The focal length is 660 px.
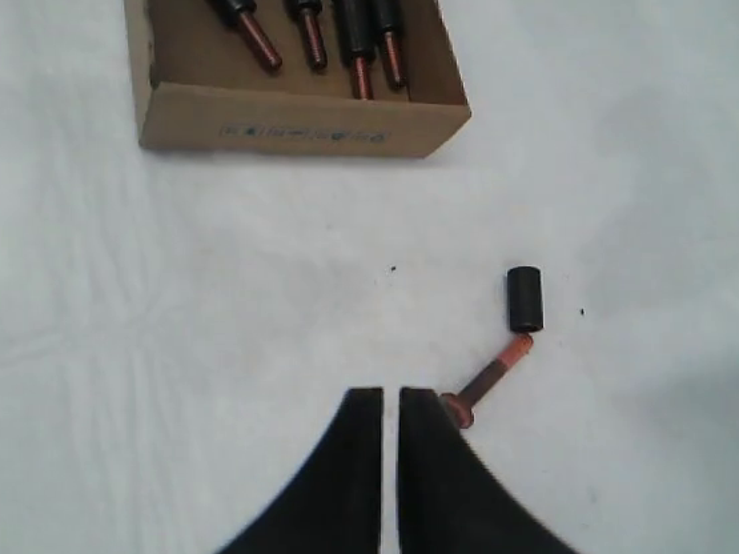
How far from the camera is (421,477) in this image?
3.41 inches

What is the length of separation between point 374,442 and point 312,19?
1.050ft

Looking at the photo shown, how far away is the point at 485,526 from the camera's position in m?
0.074

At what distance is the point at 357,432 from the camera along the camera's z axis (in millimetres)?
98

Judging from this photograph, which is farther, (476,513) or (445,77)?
(445,77)

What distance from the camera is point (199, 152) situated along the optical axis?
324 mm

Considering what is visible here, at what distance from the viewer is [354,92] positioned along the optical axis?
368 millimetres

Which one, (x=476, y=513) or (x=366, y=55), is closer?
(x=476, y=513)

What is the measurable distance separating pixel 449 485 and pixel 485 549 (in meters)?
0.014

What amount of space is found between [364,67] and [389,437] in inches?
8.01

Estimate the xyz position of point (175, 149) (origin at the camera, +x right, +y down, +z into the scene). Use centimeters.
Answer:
(-9.4, -6.2, 32.0)

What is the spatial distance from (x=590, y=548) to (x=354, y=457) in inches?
11.41

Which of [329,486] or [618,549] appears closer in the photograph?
[329,486]

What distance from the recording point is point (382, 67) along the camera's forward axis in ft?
1.259

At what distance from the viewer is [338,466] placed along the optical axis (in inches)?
3.47

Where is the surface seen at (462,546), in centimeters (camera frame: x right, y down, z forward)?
(1.0, 2.8, 7.0)

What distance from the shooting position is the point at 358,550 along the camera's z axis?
0.237 feet
